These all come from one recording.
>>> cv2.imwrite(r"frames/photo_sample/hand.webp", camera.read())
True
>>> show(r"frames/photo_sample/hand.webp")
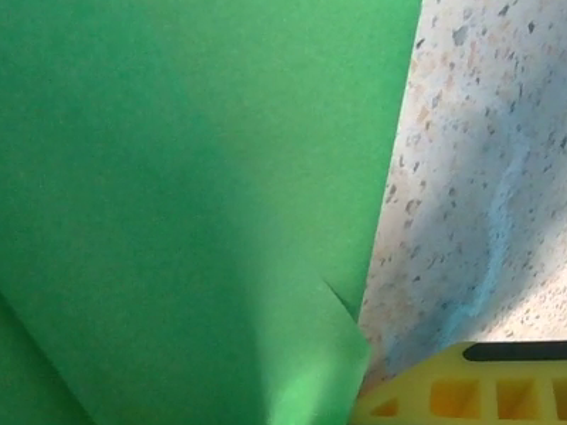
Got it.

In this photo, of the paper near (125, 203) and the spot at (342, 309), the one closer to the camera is the paper near (125, 203).
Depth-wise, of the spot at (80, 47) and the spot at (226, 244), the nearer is the spot at (80, 47).
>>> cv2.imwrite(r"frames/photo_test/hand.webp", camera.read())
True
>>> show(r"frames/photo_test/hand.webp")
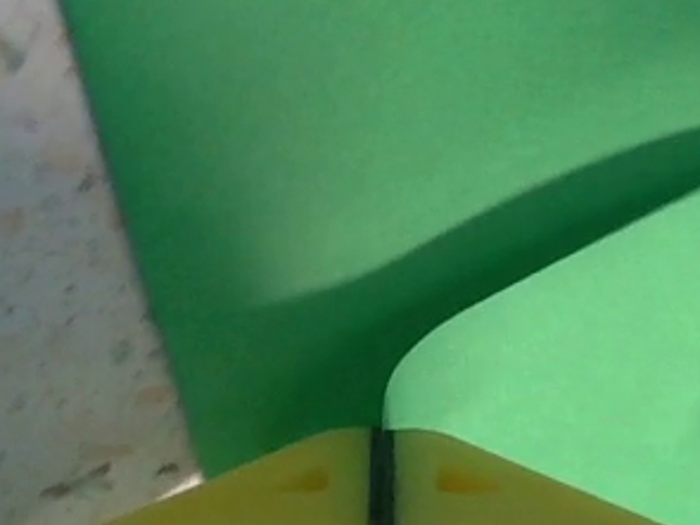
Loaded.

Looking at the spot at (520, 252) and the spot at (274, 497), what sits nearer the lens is the spot at (274, 497).
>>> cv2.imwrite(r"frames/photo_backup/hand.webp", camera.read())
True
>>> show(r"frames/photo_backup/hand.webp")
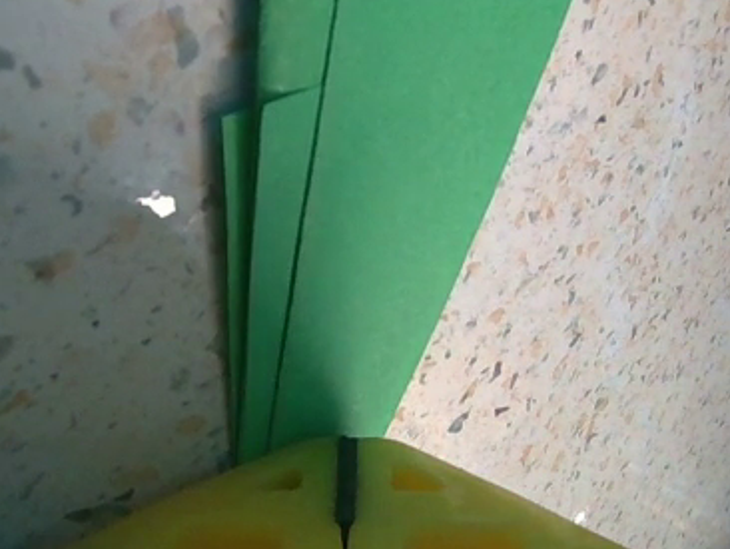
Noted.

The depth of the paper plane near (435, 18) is 0.073 m.
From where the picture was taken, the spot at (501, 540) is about 0.071 m away.
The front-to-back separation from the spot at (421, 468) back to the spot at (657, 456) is 0.127 m.
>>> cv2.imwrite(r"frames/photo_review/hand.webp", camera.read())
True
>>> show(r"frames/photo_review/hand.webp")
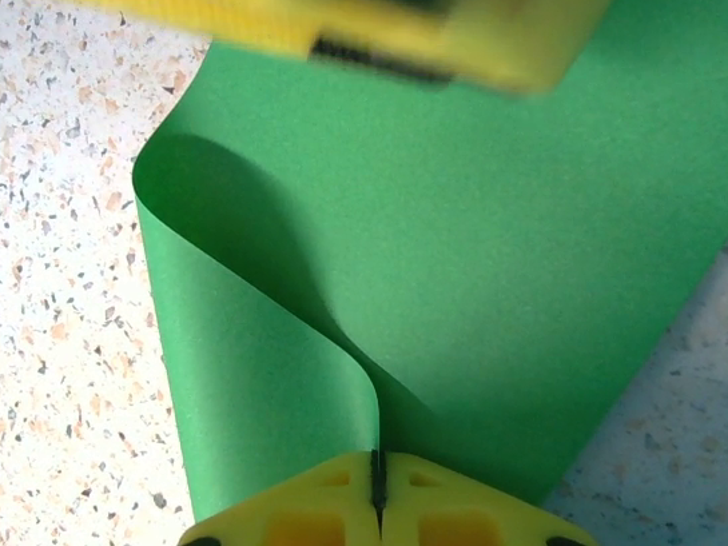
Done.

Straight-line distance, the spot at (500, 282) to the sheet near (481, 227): 0.010 m.
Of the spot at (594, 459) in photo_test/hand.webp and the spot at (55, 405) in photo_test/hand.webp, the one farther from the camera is the spot at (594, 459) in photo_test/hand.webp.
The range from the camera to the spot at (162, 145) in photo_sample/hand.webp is 0.062 m.
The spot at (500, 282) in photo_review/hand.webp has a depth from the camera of 0.085 m.
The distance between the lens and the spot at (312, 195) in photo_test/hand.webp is 0.102 m.
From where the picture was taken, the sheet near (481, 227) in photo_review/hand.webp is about 0.086 m away.
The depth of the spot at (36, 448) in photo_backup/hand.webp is 0.065 m.
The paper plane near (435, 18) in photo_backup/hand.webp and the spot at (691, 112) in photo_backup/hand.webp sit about 0.081 m from each other.
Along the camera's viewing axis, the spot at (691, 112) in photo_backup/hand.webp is 0.136 m out.
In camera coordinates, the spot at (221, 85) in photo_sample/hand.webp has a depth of 0.066 m.
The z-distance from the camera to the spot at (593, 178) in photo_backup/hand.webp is 0.119 m.
